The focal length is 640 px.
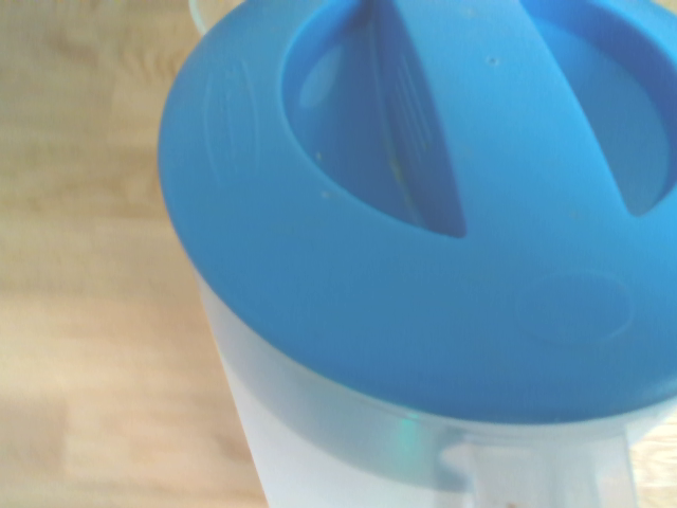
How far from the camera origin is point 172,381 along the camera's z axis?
0.396m

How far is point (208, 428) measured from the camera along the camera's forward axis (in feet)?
1.276

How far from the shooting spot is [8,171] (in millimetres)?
433

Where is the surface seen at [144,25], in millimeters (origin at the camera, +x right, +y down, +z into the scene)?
(-143, -163, 474)

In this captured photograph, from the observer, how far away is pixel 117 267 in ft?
1.368

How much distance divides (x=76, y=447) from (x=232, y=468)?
0.303ft

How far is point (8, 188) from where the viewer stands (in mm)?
429

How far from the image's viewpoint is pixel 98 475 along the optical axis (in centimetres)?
37.8

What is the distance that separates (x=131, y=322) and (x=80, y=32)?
0.220 metres

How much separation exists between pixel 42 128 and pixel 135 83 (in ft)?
0.231

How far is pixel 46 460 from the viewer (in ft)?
1.243

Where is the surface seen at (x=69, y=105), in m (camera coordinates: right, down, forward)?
(-0.188, -0.100, 0.451)

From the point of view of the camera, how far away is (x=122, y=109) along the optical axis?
45.3 cm

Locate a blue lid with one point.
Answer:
(423, 212)

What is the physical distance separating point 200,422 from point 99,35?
0.939 ft
